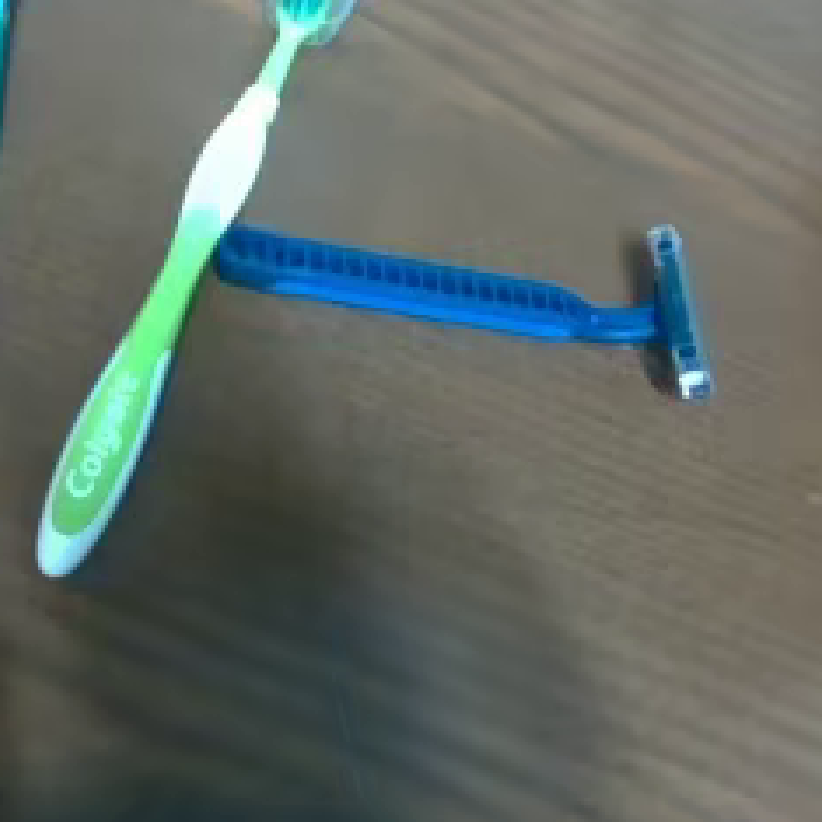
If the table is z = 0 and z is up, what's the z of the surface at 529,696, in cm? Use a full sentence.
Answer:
The surface at 529,696 is 0.0 centimeters above the table.
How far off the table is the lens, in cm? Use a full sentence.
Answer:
The lens's height over the table is 20.2 centimeters.
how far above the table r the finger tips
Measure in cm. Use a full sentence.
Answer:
The fingertips are 10.8 centimeters off the table.
